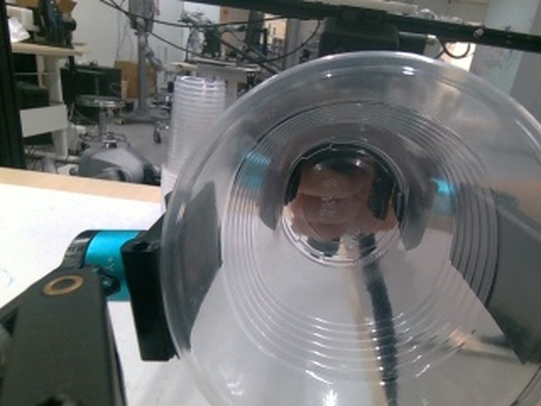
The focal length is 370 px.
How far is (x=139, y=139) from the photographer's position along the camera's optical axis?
3.355 meters

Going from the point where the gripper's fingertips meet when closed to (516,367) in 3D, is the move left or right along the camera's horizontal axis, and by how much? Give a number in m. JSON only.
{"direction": "right", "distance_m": 0.039}

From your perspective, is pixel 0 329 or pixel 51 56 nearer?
pixel 0 329

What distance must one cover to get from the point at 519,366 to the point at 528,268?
0.024 metres

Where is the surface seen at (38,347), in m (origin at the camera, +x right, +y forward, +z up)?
(-0.035, 0.058, -0.022)

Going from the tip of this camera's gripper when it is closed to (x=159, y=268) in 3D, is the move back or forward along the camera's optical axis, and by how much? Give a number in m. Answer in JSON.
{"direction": "back", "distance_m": 0.022}

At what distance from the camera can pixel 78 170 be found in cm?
218.2

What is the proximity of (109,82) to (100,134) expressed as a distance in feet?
1.820

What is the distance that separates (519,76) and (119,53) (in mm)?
4914

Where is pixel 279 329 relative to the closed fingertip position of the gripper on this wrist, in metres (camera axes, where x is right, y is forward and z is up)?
(-0.017, 0.001, -0.031)

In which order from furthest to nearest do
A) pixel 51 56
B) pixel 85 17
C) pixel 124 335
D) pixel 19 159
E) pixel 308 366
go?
pixel 85 17, pixel 51 56, pixel 19 159, pixel 124 335, pixel 308 366

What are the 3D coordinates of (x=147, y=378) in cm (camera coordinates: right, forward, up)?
(-8.3, 25.7, -11.9)

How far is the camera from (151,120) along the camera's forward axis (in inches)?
161.55

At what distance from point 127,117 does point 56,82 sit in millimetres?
1318

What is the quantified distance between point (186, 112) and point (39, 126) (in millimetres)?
2374

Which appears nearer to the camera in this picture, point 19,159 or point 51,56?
point 19,159

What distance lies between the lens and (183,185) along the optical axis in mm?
95

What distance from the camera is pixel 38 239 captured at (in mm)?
413

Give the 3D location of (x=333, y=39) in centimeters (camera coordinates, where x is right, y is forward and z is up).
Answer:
(3.5, 20.0, 9.0)

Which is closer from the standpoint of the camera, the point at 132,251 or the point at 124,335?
the point at 132,251

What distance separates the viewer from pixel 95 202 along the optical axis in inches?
20.50

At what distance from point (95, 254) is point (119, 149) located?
2397mm

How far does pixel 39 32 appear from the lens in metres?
2.899

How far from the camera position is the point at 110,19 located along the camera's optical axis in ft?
13.202

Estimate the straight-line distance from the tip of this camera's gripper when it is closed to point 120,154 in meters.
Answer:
2.319

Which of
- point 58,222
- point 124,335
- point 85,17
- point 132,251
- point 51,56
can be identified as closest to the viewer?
point 132,251

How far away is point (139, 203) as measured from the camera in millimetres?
534
